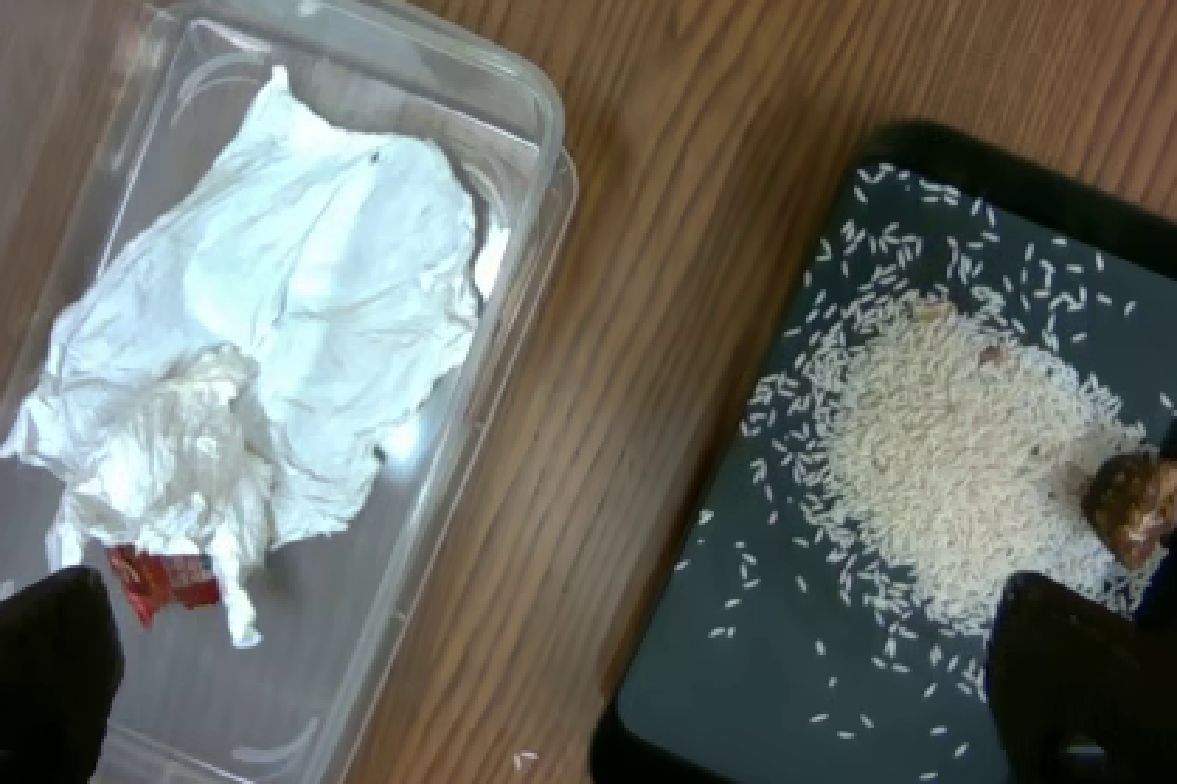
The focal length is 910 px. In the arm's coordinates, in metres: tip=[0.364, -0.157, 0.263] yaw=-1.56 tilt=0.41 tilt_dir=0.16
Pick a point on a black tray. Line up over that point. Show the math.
Black tray: pixel (709, 729)
Going straight down, the gripper lands at: (597, 357)
Offset right in the picture ≈ 0.045 m
Offset up in the picture ≈ -0.148 m
Picture right, in the arm's axes = (cos(yaw), sin(yaw)) = (cos(-1.56), sin(-1.56)) = (0.011, -1.000)
Picture up, in the arm's axes = (-sin(yaw), cos(yaw)) = (1.000, 0.011)
Move = offset right × picture right + offset up × picture up = 0.045 × (0.011, -1.000) + (-0.148) × (1.000, 0.011) = (-0.148, -0.047) m
Goal = tip + move = (0.364, -0.157) + (-0.148, -0.047) = (0.216, -0.204) m
Length of the move = √((-0.148)² + (-0.047)²) = 0.155 m
Lined up before the move (within 0.02 m)? 0.155 ≥ 0.02, so no
